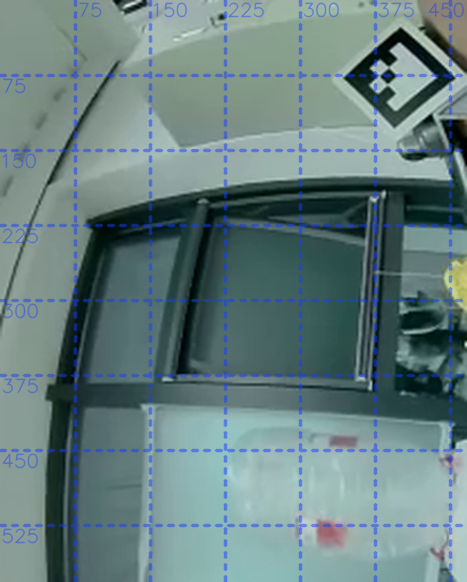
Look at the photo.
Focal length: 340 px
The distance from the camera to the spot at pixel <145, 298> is 2.00 m.
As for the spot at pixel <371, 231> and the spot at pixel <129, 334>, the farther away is the spot at pixel <129, 334>.
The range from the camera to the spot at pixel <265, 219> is 1.91 m.
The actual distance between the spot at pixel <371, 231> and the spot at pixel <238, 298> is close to 0.67 m.
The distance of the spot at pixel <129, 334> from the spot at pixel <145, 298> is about 0.21 m.
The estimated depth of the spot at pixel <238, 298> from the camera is 1.72 m.
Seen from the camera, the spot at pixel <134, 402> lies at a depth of 1.55 m.
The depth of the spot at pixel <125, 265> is 2.20 m.
